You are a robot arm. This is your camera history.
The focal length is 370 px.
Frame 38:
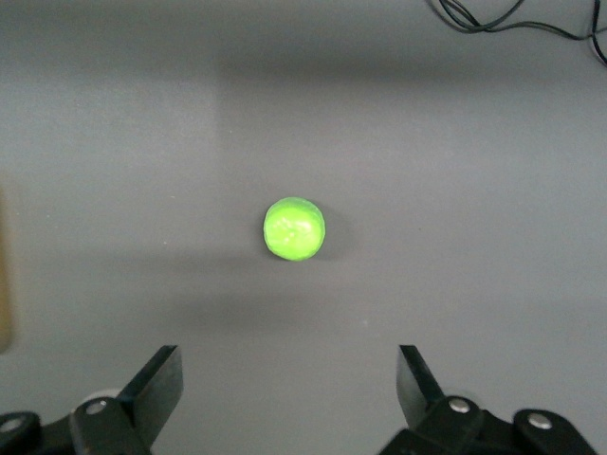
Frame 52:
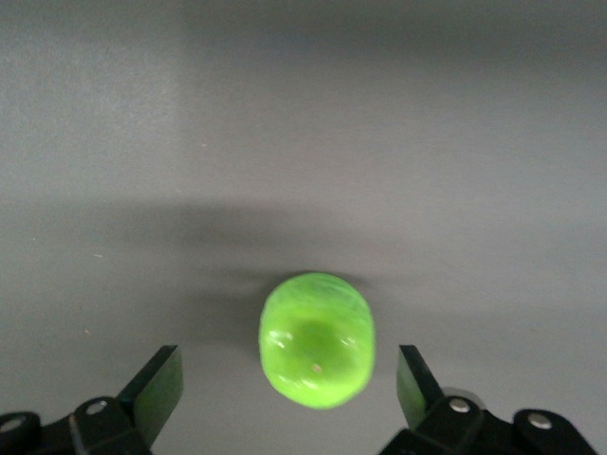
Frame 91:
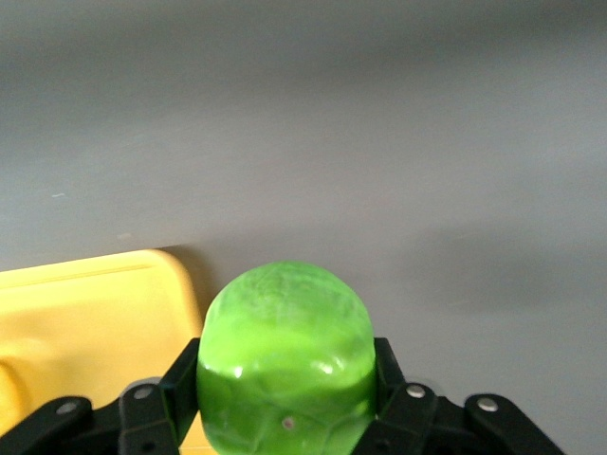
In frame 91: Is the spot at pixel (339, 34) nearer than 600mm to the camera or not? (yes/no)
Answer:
yes
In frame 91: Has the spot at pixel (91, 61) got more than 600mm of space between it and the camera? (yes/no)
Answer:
no
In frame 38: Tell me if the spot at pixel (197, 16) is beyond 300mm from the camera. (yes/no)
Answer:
yes
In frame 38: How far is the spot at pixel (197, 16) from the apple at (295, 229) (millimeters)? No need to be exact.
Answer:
285
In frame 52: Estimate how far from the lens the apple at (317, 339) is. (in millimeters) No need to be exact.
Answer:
193
